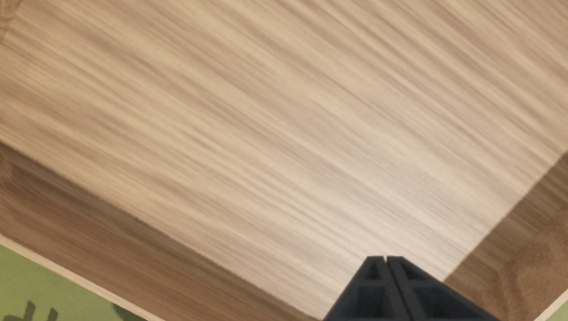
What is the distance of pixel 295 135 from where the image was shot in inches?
10.51

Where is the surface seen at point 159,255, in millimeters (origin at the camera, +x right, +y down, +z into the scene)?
(-67, 51, 293)

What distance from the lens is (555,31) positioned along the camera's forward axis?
0.247 metres

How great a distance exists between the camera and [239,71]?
0.837 ft

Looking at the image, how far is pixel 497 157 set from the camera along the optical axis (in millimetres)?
271

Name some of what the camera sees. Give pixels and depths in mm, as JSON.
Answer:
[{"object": "tray", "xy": [317, 117], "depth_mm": 263}]

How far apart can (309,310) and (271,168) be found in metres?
0.091

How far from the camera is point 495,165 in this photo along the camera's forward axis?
0.273 metres

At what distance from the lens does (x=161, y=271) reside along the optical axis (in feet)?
0.929

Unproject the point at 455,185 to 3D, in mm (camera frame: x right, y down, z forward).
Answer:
(89, 13, 277)

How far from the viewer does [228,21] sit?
0.246 meters

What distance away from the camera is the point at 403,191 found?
0.913 feet

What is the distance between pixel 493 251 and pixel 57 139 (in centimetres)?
23.5

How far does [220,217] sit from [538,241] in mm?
169
